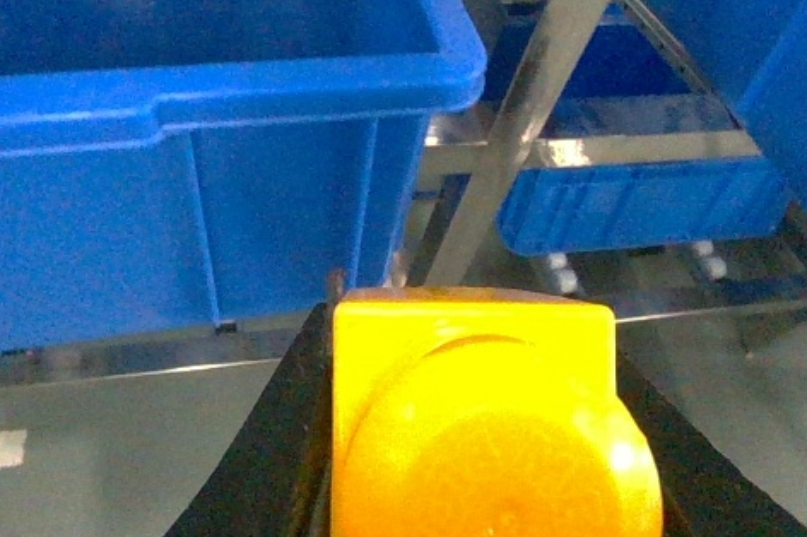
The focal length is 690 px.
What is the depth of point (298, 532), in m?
0.068
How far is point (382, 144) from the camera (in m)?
0.263
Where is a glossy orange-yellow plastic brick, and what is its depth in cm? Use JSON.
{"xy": [491, 454], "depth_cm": 6.1}
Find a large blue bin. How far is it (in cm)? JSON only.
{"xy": [146, 33], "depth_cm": 51.3}
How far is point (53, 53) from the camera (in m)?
0.489
